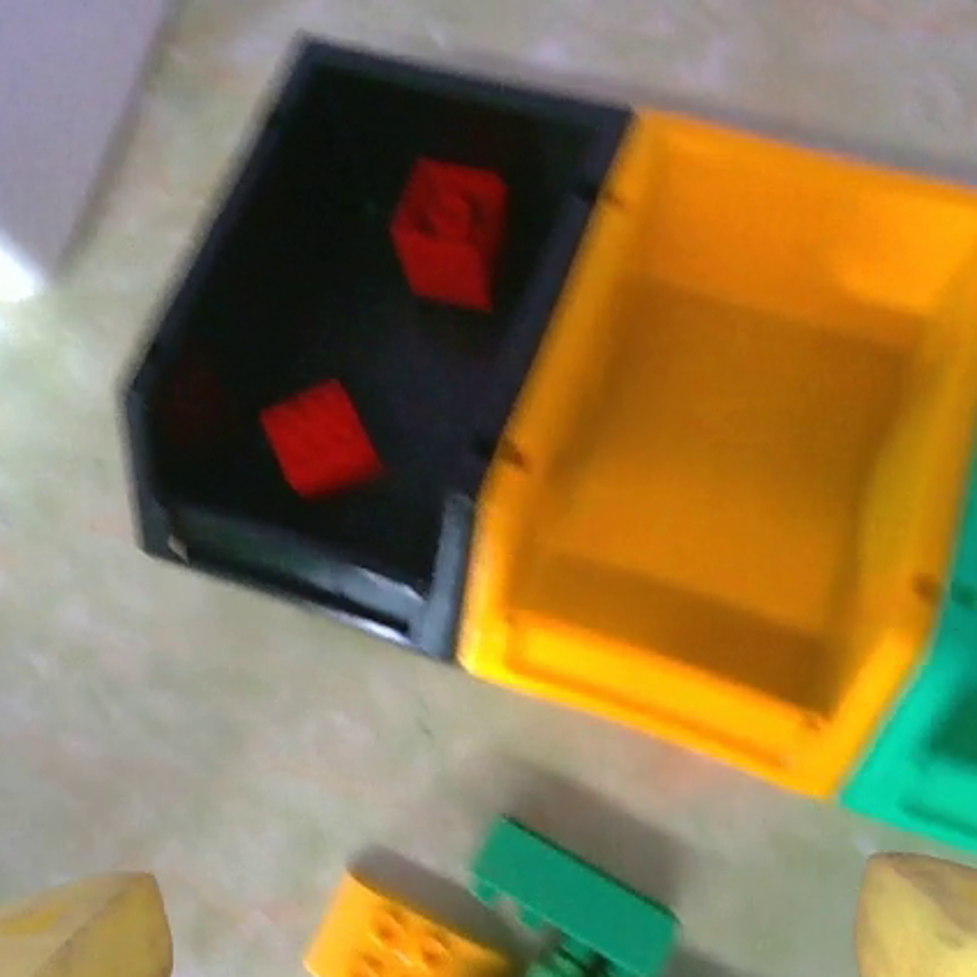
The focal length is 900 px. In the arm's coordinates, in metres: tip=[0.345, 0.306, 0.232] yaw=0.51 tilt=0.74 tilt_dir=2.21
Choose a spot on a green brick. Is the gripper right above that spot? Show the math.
Green brick: at (550, 883)
Spot straight below the gripper: (583, 860)
Gap right in the image ≈ -0.011 m
Gap up in the image ≈ -0.007 m
Image right, in the arm's axes = (cos(yaw), sin(yaw)) = (cos(0.51), sin(0.51)) = (0.873, 0.488)
Image up, in the arm's axes = (-sin(yaw), cos(yaw)) = (-0.488, 0.873)
Move = gap right × image right + gap up × image up = -0.011 × (0.873, 0.488) + (-0.007) × (-0.488, 0.873) = (-0.006, -0.011) m
Target = tip + move = (0.345, 0.306) + (-0.006, -0.011) = (0.339, 0.295) m
Distance to move = √((-0.006)² + (-0.011)²) = 0.013 m
Lined up (within 0.02 m)? 0.013 < 0.02, so yes
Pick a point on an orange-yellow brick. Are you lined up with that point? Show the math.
Orange-yellow brick: at (382, 957)
Spot straight below the gripper: (583, 860)
Gap right in the image ≈ -0.064 m
Gap up in the image ≈ -0.028 m
Image right, in the arm's axes = (cos(yaw), sin(yaw)) = (cos(0.51), sin(0.51)) = (0.873, 0.488)
Image up, in the arm's axes = (-sin(yaw), cos(yaw)) = (-0.488, 0.873)
Move = gap right × image right + gap up × image up = -0.064 × (0.873, 0.488) + (-0.028) × (-0.488, 0.873) = (-0.042, -0.056) m
Target = tip + move = (0.345, 0.306) + (-0.042, -0.056) = (0.303, 0.250) m
Distance to move = √((-0.042)² + (-0.056)²) = 0.070 m
Lined up (within 0.02 m)? 0.070 ≥ 0.02, so no
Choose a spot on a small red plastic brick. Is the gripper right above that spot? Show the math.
Small red plastic brick: at (449, 220)
Spot straight below the gripper: (583, 860)
Gap right in the image ≈ -0.037 m
Gap up in the image ≈ 0.220 m
Image right, in the arm's axes = (cos(yaw), sin(yaw)) = (cos(0.51), sin(0.51)) = (0.873, 0.488)
Image up, in the arm's axes = (-sin(yaw), cos(yaw)) = (-0.488, 0.873)
Move = gap right × image right + gap up × image up = -0.037 × (0.873, 0.488) + 0.220 × (-0.488, 0.873) = (-0.140, 0.174) m
Target = tip + move = (0.345, 0.306) + (-0.140, 0.174) = (0.205, 0.480) m
Distance to move = √((-0.140)² + 0.174²) = 0.223 m
Lined up (within 0.02 m)? 0.223 ≥ 0.02, so no
